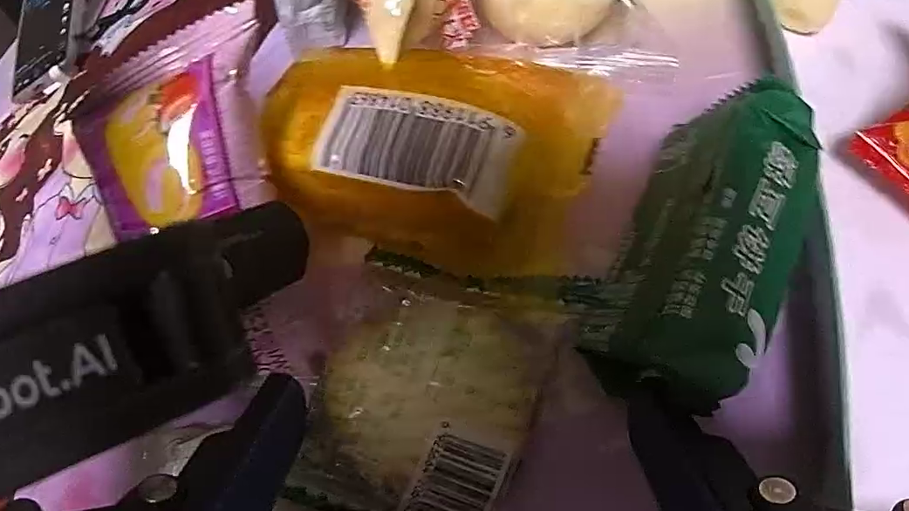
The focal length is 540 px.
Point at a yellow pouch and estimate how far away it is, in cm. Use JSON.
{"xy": [445, 159], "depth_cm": 12.5}
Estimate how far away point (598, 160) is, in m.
0.157
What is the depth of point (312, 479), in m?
0.108
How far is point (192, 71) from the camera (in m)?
0.112
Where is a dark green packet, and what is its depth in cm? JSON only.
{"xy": [682, 312], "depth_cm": 9.5}
